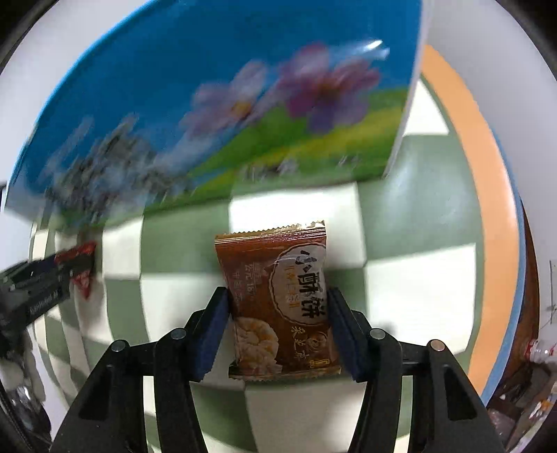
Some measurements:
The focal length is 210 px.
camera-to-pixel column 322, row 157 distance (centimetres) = 9.8
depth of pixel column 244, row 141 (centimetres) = 8.5
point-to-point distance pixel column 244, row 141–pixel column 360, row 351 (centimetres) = 9.4
